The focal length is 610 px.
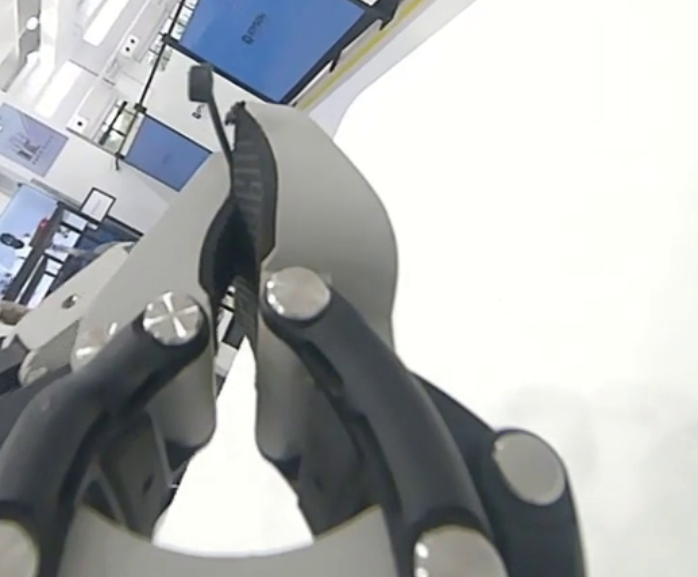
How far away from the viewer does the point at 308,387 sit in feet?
0.29

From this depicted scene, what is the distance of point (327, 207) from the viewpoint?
0.11m

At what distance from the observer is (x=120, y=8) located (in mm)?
5112

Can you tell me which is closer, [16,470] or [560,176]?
[16,470]

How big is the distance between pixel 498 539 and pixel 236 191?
0.07 m

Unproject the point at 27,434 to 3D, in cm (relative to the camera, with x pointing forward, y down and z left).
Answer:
(7.2, 1.6, 3.8)

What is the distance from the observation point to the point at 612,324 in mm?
267

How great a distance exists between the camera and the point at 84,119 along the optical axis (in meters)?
5.24

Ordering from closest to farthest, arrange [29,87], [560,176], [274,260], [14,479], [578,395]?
[14,479] < [274,260] < [578,395] < [560,176] < [29,87]

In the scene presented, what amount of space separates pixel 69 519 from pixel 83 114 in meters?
5.99

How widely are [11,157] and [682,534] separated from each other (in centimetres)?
382.1

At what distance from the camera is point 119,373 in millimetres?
80

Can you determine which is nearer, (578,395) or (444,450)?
(444,450)

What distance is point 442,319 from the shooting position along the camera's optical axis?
0.37 meters

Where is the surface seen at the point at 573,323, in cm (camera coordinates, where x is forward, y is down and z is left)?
(28.5, 1.1, -9.6)

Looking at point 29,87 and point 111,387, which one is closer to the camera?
point 111,387

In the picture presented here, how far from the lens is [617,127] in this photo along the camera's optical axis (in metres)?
0.30

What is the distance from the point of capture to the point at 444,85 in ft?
1.61

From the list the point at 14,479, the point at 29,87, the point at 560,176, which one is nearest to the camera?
the point at 14,479

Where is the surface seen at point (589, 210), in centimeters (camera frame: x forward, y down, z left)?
(30.1, -4.1, -11.3)

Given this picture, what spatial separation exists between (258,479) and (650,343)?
0.34 meters

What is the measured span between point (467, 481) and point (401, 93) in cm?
54.1

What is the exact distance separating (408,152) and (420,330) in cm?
18.0
